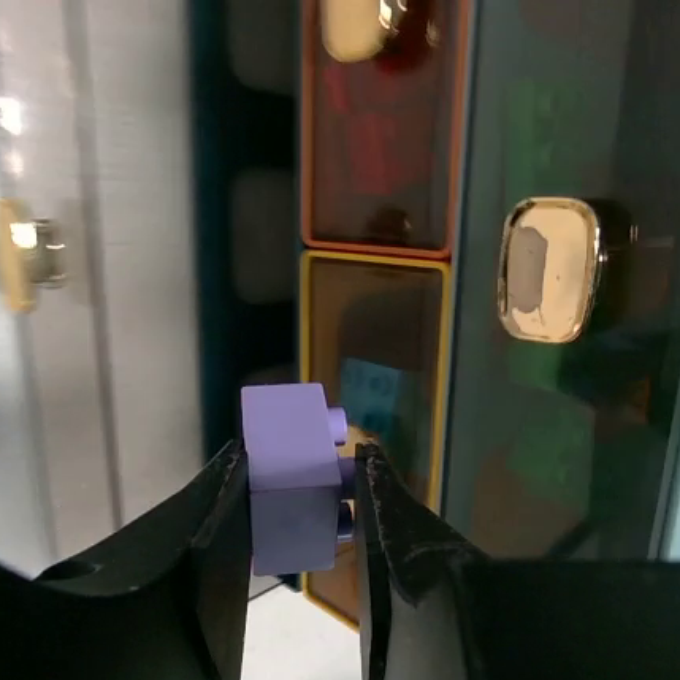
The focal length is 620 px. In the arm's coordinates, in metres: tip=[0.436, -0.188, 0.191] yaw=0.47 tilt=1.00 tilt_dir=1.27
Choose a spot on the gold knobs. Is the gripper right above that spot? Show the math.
Gold knobs: pixel (550, 270)
Where the gripper would land: (19, 359)
Gap right in the image ≈ 0.066 m
Gap up in the image ≈ 0.043 m
Image right, in the arm's axes = (cos(yaw), sin(yaw)) = (cos(0.47), sin(0.47)) = (0.892, 0.453)
Image up, in the arm's axes = (-sin(yaw), cos(yaw)) = (-0.453, 0.892)
Move = gap right × image right + gap up × image up = 0.066 × (0.892, 0.453) + 0.043 × (-0.453, 0.892) = (0.039, 0.068) m
Goal = tip + move = (0.436, -0.188) + (0.039, 0.068) = (0.475, -0.120) m
Length of the move = √(0.039² + 0.068²) = 0.078 m
Lined up (within 0.02 m)? 0.078 ≥ 0.02, so no
